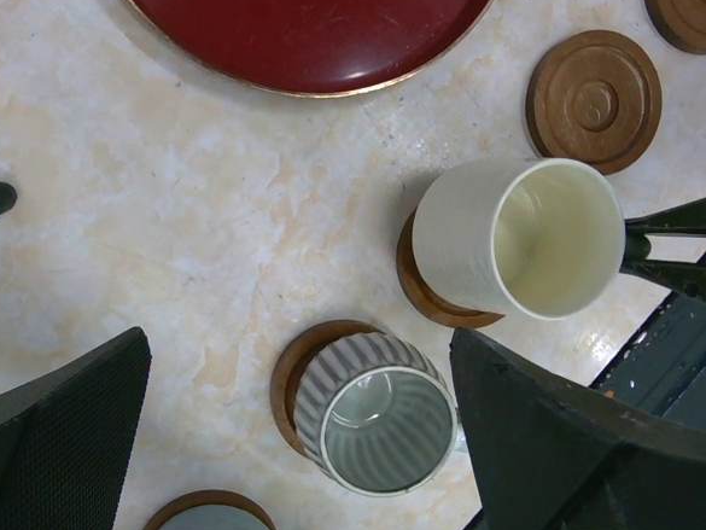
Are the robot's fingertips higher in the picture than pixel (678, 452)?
yes
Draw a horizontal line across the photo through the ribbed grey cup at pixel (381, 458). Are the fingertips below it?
no
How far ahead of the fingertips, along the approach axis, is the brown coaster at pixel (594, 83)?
29 centimeters
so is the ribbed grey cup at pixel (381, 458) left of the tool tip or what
no
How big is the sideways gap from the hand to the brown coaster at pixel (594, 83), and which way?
right 23 centimeters
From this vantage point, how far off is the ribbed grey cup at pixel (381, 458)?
35 centimeters
